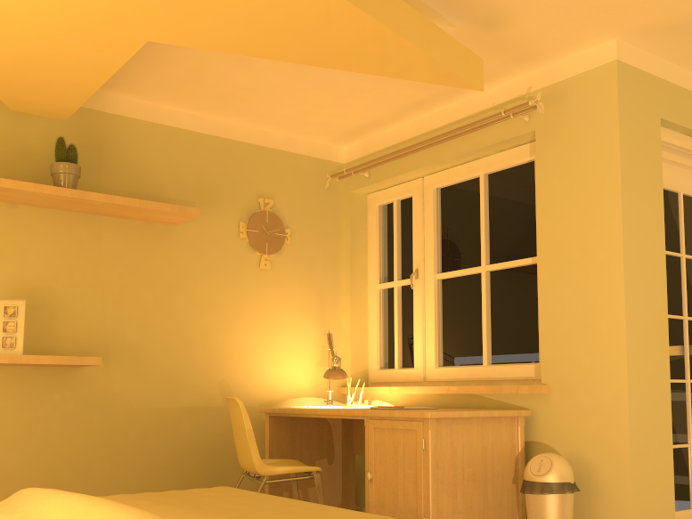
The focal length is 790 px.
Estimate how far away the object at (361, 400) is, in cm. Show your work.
Endpoints: (347, 400), (381, 401)
Real span ~ 20.4 cm
Apparent span = sqrt((381 - 347)**2 + (401 - 400)**2) = 34 px
Distance = focal length * real span / apparent span = 790 * 20.4 / 34 = 474.0 cm
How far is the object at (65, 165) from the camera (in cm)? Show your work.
Endpoints: (62, 137), (54, 185)
Real span ~ 24.1 cm
Apparent span = sqrt((62 - 54)**2 + (185 - 137)**2) = 49 px
Distance = focal length * real span / apparent span = 790 * 24.1 / 49 = 388.6 cm
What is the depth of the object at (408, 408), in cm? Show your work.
Endpoints: (370, 407), (437, 408)
Real span ~ 33.6 cm
Apparent span = sqrt((437 - 370)**2 + (408 - 407)**2) = 67 px
Distance = focal length * real span / apparent span = 790 * 33.6 / 67 = 396.2 cm
